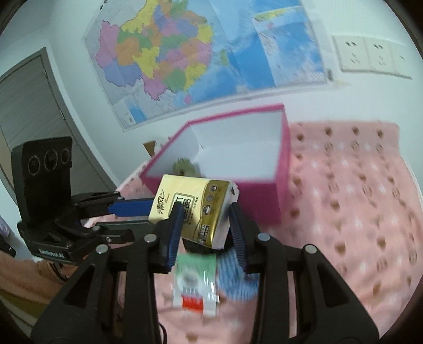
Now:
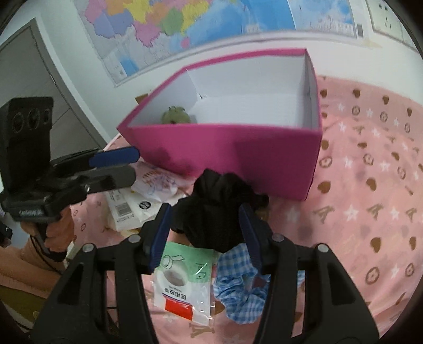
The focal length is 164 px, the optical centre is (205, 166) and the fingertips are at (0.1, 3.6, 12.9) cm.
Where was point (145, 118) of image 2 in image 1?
[159, 169]
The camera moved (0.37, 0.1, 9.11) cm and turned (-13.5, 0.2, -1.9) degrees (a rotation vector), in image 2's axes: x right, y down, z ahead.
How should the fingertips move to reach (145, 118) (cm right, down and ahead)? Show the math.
Same point in image 1: (159, 169)
Lens distortion: too large to triangulate
Depth by eye ≈ 29.6 cm
Right of the camera ≈ -11.8 cm
Down from the camera ≈ -9.3 cm
From the fingertips = (right, down, depth) - fingertips = (-11.8, -9.3, 29.6) - (0.1, 3.6, 12.9) = (-11.9, -12.9, 16.7) cm
If I closed now, would that point be between the fingertips? no
